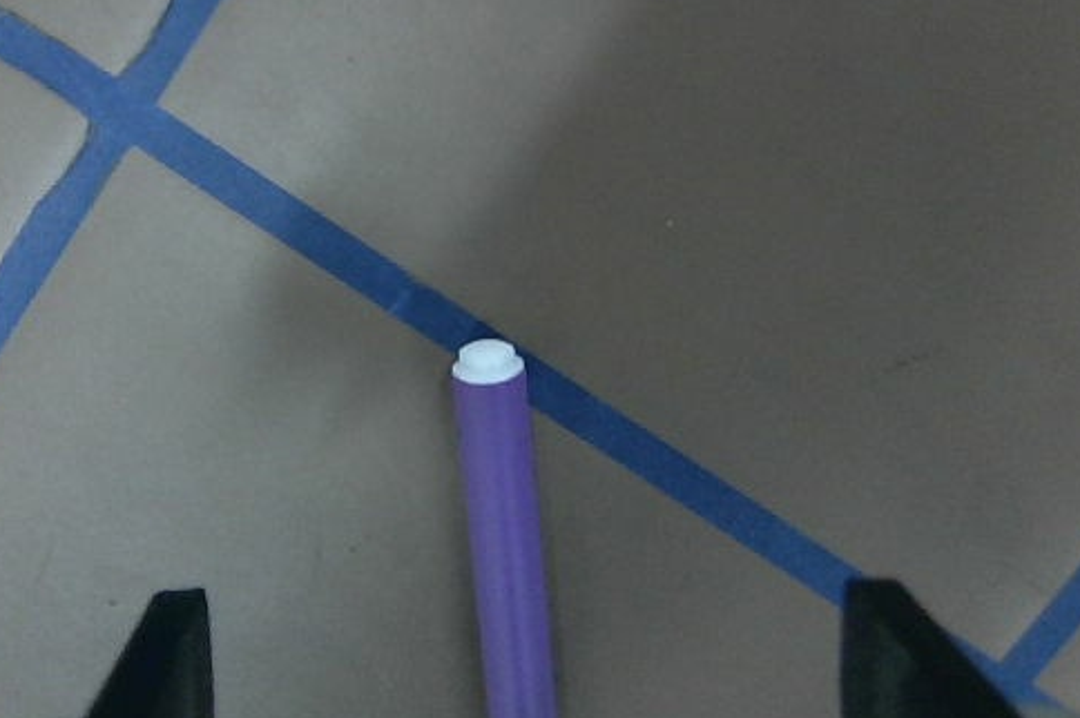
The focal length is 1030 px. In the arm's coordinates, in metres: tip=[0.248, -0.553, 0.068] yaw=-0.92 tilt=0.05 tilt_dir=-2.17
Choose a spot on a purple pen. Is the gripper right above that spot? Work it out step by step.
Purple pen: pixel (489, 377)
Spot straight below the gripper: (495, 460)
Offset right in the picture ≈ -0.001 m
Offset up in the picture ≈ 0.018 m
Picture right, in the arm's axes = (cos(yaw), sin(yaw)) = (cos(-0.92), sin(-0.92)) = (0.606, -0.796)
Picture up, in the arm's axes = (-sin(yaw), cos(yaw)) = (0.796, 0.606)
Move = offset right × picture right + offset up × picture up = -0.001 × (0.606, -0.796) + 0.018 × (0.796, 0.606) = (0.014, 0.012) m
New position = tip + move = (0.248, -0.553) + (0.014, 0.012) = (0.262, -0.541) m
Length of the move = √(0.014² + 0.012²) = 0.018 m
Lined up (within 0.02 m)? 0.018 < 0.02, so yes
